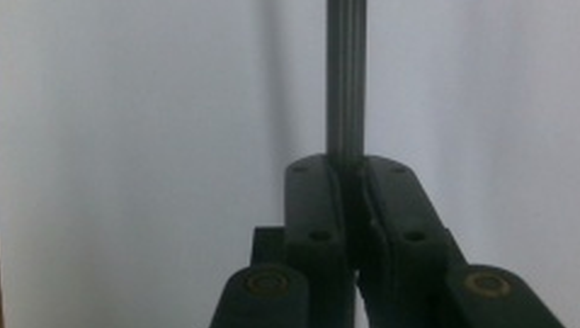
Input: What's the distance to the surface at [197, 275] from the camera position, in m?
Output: approximately 0.177 metres
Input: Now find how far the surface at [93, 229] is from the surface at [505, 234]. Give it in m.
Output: approximately 0.137 metres
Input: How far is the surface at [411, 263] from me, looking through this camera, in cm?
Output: approximately 7.3 centimetres
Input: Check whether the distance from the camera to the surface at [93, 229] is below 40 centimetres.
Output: yes
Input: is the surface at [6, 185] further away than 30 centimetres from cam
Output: no
